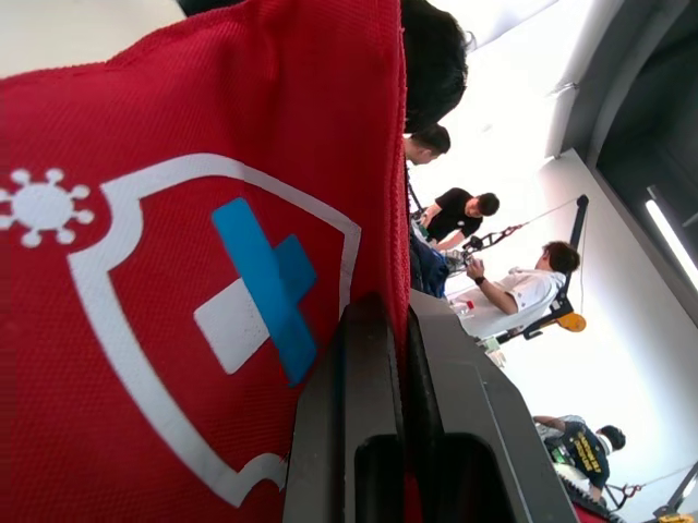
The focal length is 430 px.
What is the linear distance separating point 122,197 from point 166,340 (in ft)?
0.091

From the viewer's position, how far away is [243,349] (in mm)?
90

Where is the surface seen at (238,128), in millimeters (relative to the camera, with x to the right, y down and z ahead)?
(-28, -33, 104)

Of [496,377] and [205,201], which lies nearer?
[496,377]

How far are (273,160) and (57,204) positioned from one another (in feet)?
0.165

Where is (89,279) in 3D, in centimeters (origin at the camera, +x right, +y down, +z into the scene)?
(-4.4, 0.3, 7.1)

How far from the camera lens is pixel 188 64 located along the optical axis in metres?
0.097

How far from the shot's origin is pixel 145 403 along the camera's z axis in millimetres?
72

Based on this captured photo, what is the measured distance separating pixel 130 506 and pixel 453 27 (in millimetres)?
894

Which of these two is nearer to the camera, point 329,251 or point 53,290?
point 53,290

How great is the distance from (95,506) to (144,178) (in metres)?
0.057

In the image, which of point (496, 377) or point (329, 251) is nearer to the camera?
point (496, 377)

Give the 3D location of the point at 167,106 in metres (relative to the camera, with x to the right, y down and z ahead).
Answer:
(-0.040, -0.034, 0.092)

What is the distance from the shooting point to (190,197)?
9.0 cm

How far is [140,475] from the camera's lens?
7.0 cm

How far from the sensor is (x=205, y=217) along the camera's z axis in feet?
0.303

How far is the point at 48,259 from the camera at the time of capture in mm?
69

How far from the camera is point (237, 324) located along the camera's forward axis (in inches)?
3.56

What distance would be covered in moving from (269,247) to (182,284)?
0.99 inches

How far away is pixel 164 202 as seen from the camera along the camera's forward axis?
0.085m
